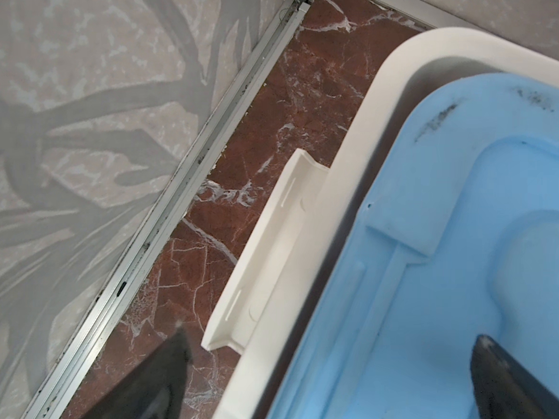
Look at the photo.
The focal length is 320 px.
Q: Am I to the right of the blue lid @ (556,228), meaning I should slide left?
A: no
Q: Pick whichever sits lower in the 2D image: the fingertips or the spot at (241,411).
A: the spot at (241,411)
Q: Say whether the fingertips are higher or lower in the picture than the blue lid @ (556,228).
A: lower
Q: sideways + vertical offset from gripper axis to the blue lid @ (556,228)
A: right 3.1 inches; up 0.9 inches
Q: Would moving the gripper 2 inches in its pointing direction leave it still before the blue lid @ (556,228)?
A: no
